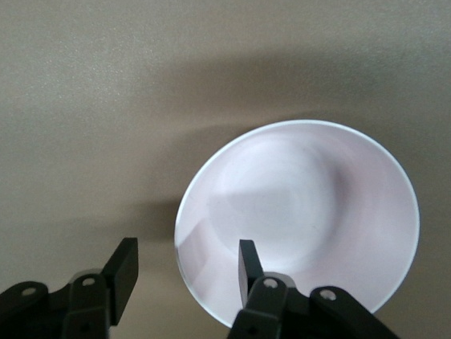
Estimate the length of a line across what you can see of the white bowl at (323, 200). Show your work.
True size ≈ 11.8 cm
Edges: (175, 231), (417, 207)
Size in the image = √((417 − 175)² + (231 − 207)²) = 243 px
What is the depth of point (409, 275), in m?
0.199
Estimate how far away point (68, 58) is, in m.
0.170
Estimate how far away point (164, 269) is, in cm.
19.8
